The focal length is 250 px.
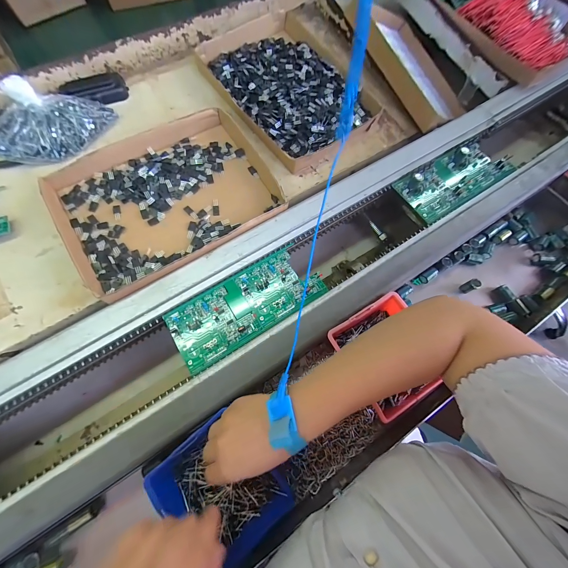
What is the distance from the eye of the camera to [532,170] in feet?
1.457

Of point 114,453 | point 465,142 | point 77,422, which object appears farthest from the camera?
point 465,142

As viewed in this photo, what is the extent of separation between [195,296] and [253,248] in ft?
0.367

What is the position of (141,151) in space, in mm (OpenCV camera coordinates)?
(-243, -225, 434)

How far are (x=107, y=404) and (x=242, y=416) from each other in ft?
1.003

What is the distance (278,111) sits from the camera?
462 mm

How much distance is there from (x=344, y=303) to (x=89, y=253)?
14.86 inches

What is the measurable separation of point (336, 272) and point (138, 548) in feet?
1.423

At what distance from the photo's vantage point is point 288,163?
44.7 centimetres

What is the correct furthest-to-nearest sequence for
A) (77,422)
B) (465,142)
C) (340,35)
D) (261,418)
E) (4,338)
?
(340,35), (465,142), (77,422), (4,338), (261,418)

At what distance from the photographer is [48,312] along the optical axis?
1.187 ft

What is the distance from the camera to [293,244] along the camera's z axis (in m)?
0.407

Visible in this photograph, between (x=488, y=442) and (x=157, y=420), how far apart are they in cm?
33.0

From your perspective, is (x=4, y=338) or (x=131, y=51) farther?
(x=131, y=51)

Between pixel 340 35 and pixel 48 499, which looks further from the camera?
pixel 340 35

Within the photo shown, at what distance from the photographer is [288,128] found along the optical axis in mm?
462

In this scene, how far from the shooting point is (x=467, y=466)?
240mm

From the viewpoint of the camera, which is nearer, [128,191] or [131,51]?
[128,191]

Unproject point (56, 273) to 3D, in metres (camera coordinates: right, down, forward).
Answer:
(-0.337, -0.016, 0.378)

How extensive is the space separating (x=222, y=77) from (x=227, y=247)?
358mm

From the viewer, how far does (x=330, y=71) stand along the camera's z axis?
1.638 feet

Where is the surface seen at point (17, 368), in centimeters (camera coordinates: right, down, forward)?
(-33.7, 10.7, 32.2)

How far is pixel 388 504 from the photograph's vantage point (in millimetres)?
224
